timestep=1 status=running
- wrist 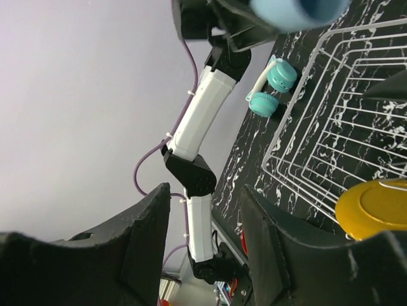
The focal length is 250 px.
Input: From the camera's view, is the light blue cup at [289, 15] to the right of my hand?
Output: Yes
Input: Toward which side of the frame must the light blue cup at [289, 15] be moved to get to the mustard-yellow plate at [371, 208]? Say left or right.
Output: Right
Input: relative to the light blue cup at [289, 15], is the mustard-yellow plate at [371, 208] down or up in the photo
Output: Down
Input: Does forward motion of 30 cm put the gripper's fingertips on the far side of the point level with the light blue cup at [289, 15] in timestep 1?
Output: Yes
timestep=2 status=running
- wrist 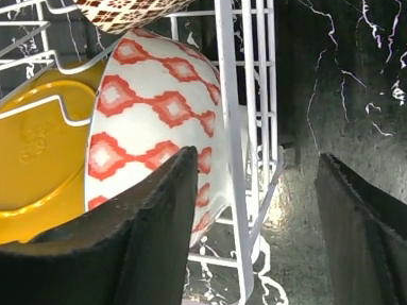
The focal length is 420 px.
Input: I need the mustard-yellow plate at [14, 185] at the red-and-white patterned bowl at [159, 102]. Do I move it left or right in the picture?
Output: Right
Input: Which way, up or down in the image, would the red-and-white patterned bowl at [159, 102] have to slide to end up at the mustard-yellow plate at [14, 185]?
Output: Down
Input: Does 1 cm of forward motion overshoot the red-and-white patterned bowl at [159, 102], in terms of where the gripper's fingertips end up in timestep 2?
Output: No
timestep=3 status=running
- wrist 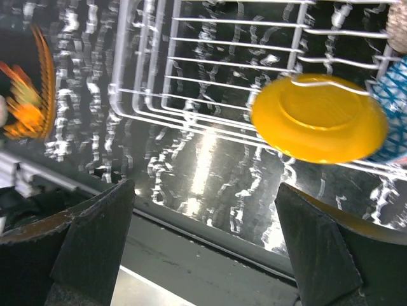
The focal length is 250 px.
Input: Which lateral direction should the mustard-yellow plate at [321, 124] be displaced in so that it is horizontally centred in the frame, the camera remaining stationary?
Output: Left
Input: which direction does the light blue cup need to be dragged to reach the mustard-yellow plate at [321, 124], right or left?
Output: Left
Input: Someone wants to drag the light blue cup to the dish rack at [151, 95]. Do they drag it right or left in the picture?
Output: Left
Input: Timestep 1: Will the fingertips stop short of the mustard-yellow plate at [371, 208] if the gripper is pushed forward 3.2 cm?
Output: Yes
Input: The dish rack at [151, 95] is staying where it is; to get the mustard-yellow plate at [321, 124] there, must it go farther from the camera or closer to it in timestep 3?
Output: Farther
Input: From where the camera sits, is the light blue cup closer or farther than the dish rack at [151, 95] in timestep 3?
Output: Closer
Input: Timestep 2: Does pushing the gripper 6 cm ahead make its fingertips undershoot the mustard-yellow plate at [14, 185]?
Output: No
